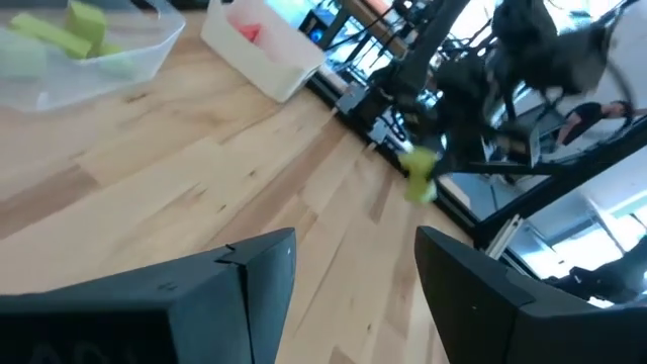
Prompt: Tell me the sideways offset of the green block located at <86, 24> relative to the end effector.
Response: Approximately 27.2 cm to the left.

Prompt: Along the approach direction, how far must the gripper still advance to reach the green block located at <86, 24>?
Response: Close to 29.3 cm.

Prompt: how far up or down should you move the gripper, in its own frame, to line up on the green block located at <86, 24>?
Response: Shift 9.9 cm up to line up.

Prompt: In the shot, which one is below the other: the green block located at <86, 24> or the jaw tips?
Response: In the shot, the jaw tips are below the green block located at <86, 24>.

